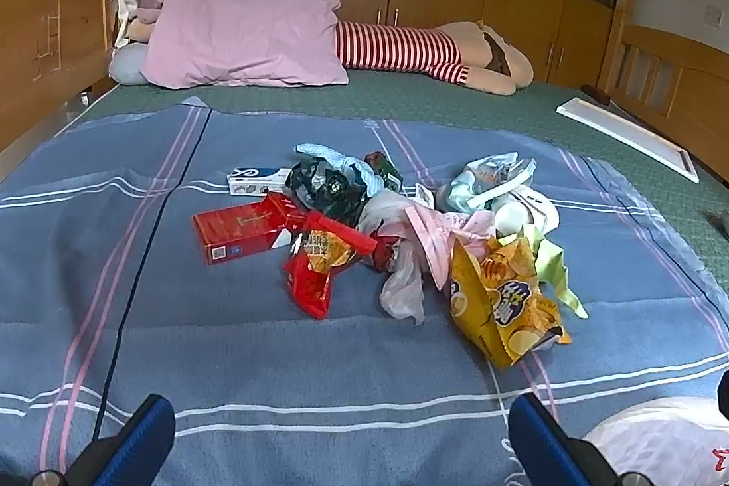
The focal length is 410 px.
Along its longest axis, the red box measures 0.101 meters.
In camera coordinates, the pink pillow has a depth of 0.812 meters.
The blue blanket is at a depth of 0.247 meters.
